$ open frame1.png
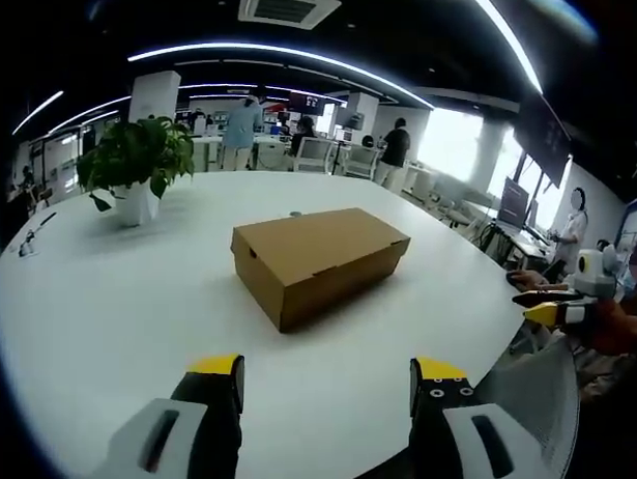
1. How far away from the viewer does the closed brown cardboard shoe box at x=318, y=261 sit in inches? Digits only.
11.3
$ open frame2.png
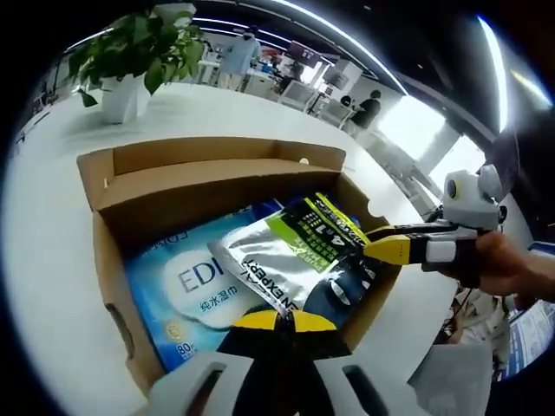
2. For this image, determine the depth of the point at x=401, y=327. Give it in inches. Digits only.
9.3
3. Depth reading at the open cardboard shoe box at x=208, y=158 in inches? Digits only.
10.0
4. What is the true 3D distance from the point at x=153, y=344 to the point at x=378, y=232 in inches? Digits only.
9.7
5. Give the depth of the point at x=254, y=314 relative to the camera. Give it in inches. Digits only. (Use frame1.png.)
11.8
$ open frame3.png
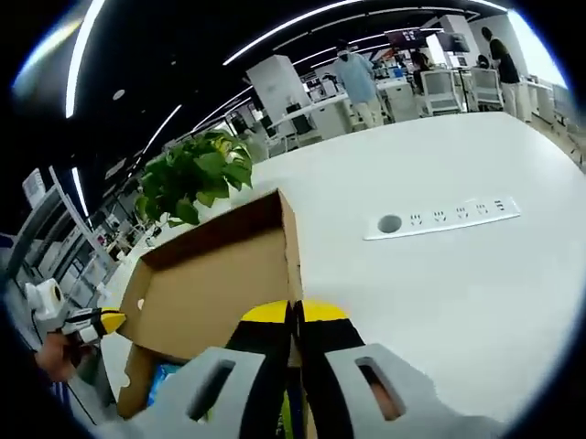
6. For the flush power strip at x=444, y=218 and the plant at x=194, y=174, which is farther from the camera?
plant
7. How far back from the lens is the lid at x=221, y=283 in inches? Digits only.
7.5
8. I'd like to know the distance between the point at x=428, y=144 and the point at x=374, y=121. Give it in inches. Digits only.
82.8
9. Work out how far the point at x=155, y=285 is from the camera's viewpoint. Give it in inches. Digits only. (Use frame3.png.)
9.8
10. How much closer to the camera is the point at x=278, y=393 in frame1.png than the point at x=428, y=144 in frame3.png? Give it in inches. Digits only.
8.3
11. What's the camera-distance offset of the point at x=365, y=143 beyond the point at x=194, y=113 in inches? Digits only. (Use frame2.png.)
138.9
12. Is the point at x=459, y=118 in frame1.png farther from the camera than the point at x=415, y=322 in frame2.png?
Yes
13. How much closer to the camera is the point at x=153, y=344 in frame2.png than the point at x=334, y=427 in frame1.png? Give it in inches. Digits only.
3.6
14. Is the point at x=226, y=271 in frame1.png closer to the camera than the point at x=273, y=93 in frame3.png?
Yes
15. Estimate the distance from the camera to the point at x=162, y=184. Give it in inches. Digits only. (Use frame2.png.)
4.5
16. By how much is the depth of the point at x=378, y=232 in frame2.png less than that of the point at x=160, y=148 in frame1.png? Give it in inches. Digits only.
7.7
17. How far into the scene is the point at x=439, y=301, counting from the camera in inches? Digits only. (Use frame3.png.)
6.1
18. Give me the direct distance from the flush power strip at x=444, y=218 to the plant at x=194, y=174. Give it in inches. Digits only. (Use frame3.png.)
20.1
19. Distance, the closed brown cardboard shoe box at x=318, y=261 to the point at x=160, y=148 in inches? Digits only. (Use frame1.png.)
18.8
